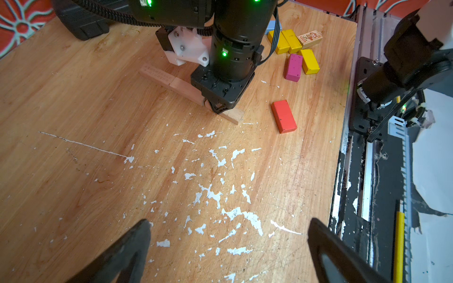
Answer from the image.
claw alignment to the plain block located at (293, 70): right 6 in / up 2 in
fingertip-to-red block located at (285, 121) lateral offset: right 4 in
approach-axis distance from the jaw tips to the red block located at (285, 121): 9 in
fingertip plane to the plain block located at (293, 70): 12 in
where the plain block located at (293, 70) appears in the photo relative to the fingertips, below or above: above
